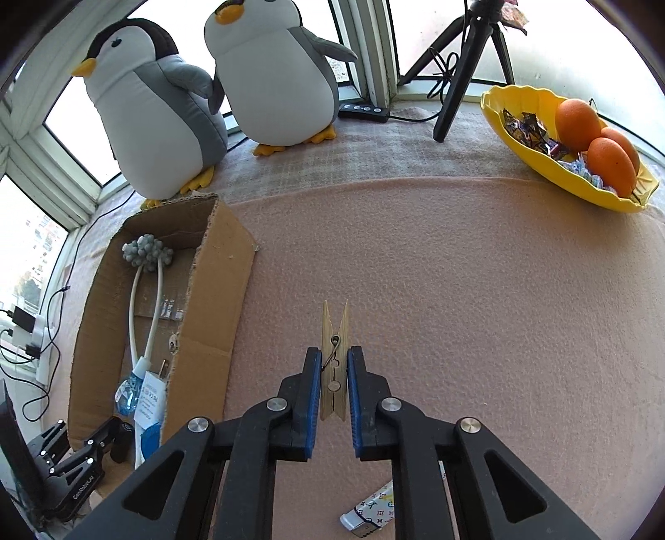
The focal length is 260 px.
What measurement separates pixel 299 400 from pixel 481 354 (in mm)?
126

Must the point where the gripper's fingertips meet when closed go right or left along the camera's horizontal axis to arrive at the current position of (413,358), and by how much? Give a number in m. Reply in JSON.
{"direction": "right", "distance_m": 0.049}

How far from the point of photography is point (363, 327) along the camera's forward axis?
169 millimetres

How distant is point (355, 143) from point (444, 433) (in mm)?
280

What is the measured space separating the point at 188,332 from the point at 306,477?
0.388 feet

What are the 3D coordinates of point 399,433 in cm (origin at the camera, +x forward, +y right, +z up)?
(6.3, 1.8, -4.1)

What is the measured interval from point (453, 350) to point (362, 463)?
0.302ft

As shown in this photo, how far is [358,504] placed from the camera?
0.384 feet

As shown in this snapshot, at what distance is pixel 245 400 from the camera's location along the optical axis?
16.4 centimetres

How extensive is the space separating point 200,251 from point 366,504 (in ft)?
0.599

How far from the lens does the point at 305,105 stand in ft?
0.725

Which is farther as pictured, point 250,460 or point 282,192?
point 282,192

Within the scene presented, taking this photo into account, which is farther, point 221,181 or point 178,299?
point 221,181

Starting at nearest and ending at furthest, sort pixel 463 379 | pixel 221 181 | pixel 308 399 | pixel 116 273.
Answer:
pixel 308 399
pixel 463 379
pixel 116 273
pixel 221 181

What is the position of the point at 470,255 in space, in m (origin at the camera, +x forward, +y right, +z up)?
(0.172, 0.102, 0.025)

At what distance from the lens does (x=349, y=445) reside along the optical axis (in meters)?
0.139

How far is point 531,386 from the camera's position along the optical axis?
12.5 cm

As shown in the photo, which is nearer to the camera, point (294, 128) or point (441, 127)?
point (441, 127)

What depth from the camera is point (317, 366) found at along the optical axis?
3.92 inches

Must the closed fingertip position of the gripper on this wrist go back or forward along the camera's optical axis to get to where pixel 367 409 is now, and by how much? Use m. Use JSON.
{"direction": "back", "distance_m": 0.056}

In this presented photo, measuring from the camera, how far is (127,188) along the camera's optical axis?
1.258 ft

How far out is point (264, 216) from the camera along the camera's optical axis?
231mm

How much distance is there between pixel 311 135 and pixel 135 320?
0.934 feet

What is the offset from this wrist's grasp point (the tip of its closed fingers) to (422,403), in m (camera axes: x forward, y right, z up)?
(0.012, 0.053, -0.033)

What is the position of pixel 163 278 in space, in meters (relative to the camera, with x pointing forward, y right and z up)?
(0.222, -0.175, 0.011)

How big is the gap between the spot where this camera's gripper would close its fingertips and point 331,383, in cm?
2.0

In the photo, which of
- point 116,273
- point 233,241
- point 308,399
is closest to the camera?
point 308,399
